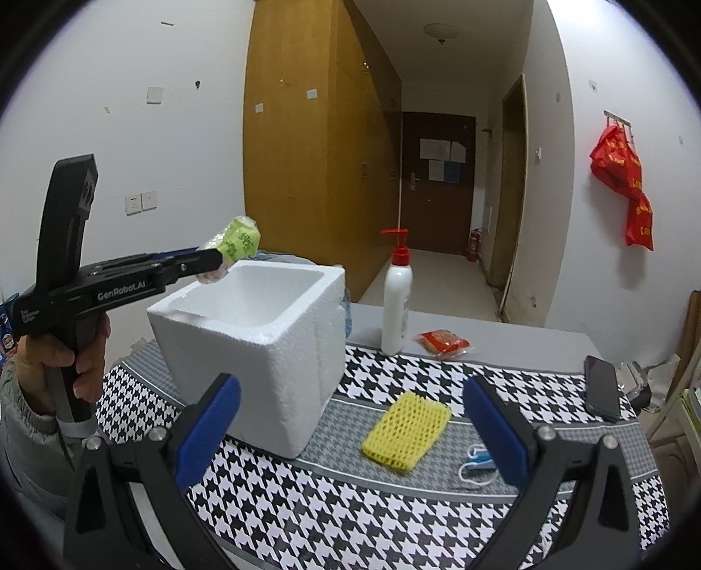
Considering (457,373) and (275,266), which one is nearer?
(275,266)

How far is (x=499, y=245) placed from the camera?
244.8 centimetres

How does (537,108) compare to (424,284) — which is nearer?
(537,108)

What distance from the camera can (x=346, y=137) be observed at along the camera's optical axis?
4.884 ft

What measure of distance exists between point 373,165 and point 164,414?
7.704ft

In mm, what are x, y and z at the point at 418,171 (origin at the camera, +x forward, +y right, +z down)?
(3392, 948, -1776)

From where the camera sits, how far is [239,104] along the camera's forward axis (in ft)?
4.073

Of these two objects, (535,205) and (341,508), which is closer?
(341,508)

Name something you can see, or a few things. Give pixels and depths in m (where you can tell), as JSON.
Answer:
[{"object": "yellow foam net", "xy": [405, 431]}, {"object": "dark phone", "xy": [602, 385]}, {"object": "pump bottle", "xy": [396, 297], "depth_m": 0.389}, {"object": "red snack packet", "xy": [443, 342], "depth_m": 0.424}]

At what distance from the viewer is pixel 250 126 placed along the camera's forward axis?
133.2 centimetres

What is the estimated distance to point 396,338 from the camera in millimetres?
418

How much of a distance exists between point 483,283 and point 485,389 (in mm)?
2988

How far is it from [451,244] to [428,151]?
1.396 meters

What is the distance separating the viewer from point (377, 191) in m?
2.420

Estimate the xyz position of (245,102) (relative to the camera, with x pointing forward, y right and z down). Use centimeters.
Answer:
(126.7, -66.7, -123.9)

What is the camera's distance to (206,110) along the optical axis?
103.3 centimetres

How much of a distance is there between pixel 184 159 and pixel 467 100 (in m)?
3.591

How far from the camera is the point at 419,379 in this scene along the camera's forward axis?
37.8 cm
